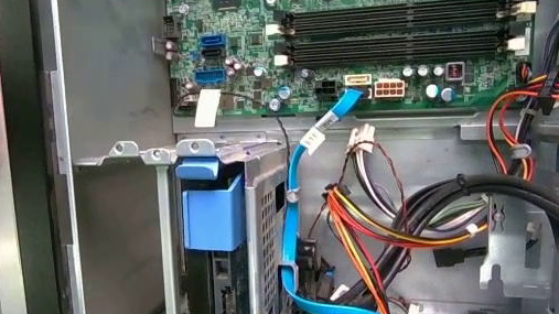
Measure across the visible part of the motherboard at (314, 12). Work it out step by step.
Actual size ≈ 23.9 cm
Endpoints: (168, 12), (535, 12)
Size in the image = 535 - 168 = 367 px
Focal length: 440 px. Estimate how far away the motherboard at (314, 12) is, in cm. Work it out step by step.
Distance from the camera = focal length · actual size / size in the image = 440 · 23.9 / 367 = 28.7 cm
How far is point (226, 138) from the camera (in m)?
0.339
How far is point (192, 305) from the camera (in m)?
0.198
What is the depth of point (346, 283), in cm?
33.4
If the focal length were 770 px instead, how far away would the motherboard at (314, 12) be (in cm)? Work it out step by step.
Distance from the camera = focal length · actual size / size in the image = 770 · 23.9 / 367 = 50.1 cm
